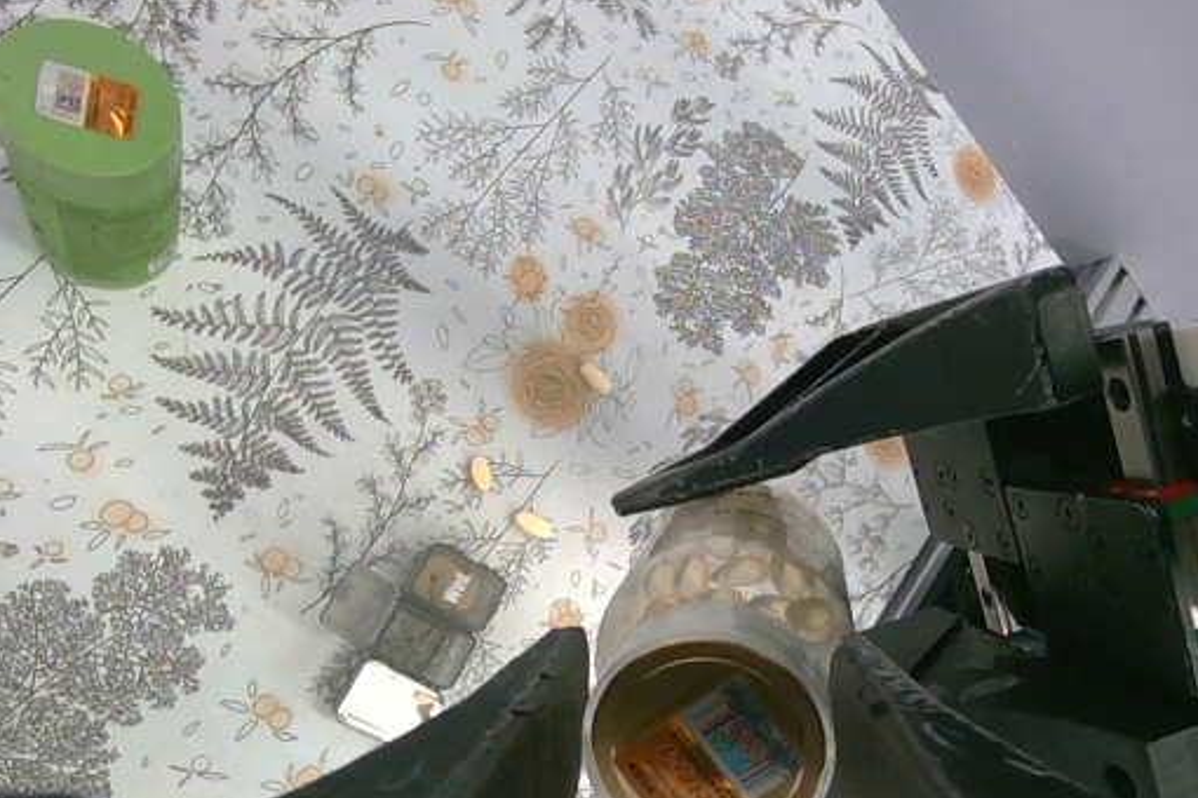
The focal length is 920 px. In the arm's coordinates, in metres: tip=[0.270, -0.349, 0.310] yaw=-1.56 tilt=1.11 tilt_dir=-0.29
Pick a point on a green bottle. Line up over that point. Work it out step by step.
Green bottle: at (83, 99)
Where the gripper would land: (703, 643)
Gap right in the image ≈ -0.111 m
Gap up in the image ≈ 0.165 m
Image right, in the arm's axes = (cos(yaw), sin(yaw)) = (cos(-1.56), sin(-1.56)) = (0.011, -1.000)
Image up, in the arm's axes = (-sin(yaw), cos(yaw)) = (1.000, 0.011)
Move = gap right · image right + gap up · image up = -0.111 · (0.011, -1.000) + 0.165 · (1.000, 0.011) = (0.164, 0.113) m
Goal = tip + move = (0.270, -0.349) + (0.164, 0.113) = (0.434, -0.236) m
Distance to move = √(0.164² + 0.113²) = 0.199 m
Lined up before moving (within 0.02 m)? 0.199 ≥ 0.02, so no
